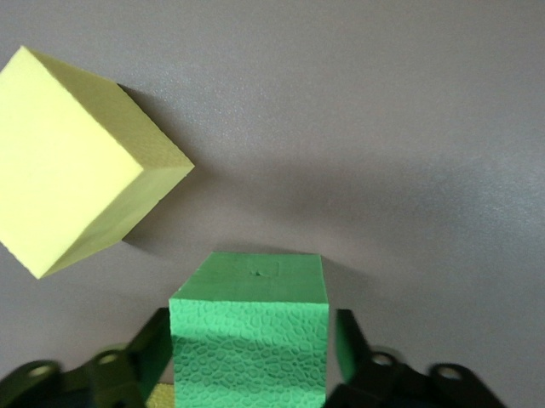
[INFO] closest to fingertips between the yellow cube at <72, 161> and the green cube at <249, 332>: green cube
